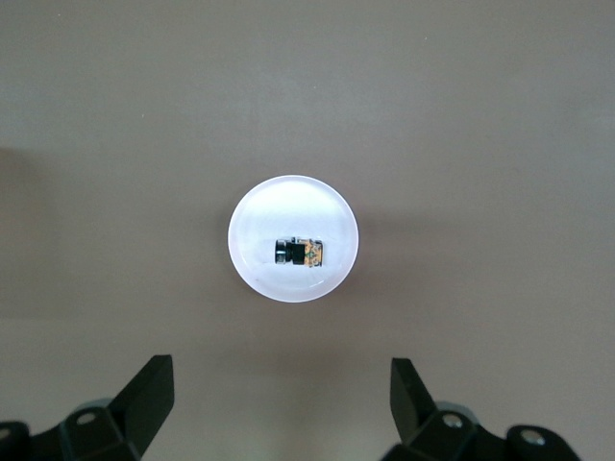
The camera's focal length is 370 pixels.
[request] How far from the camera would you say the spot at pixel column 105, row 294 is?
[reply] About 0.563 metres.
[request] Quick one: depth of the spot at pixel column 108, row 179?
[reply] Maybe 0.530 metres.
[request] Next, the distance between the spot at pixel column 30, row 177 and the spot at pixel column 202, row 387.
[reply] That's roughly 0.404 metres.
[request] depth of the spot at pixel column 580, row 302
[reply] I'd estimate 0.560 metres.
